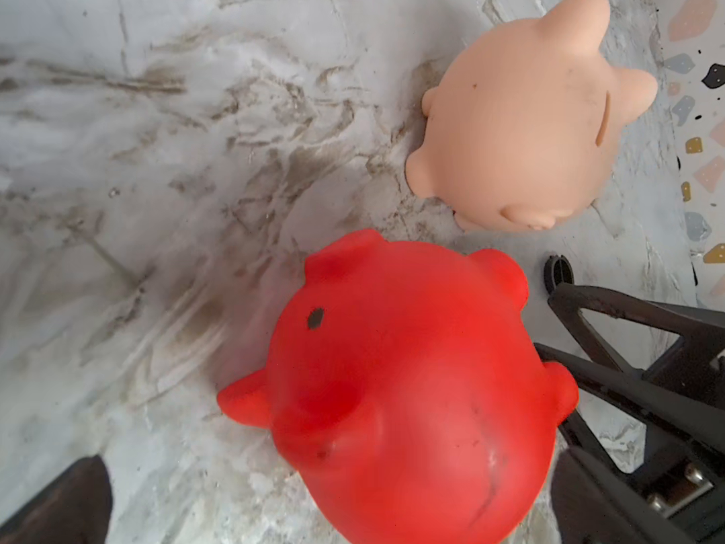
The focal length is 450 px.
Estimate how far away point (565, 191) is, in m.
0.23
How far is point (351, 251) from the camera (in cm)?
16.9
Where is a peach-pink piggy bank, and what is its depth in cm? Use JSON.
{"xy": [531, 106], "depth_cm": 22.2}
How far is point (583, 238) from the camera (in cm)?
41.3
